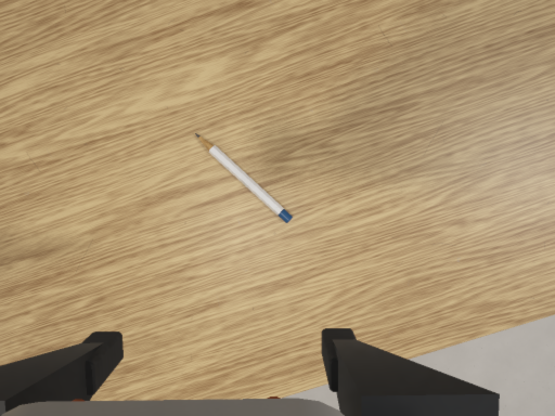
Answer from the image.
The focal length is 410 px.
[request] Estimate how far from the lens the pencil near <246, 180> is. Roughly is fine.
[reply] 38 cm.
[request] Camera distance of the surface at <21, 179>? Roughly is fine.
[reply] 40 cm.
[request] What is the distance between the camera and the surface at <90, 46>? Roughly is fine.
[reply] 38 cm.
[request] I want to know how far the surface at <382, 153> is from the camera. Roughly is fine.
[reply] 38 cm.
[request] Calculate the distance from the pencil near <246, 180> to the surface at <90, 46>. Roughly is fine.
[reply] 19 cm.
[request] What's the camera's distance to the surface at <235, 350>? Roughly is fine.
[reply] 40 cm.
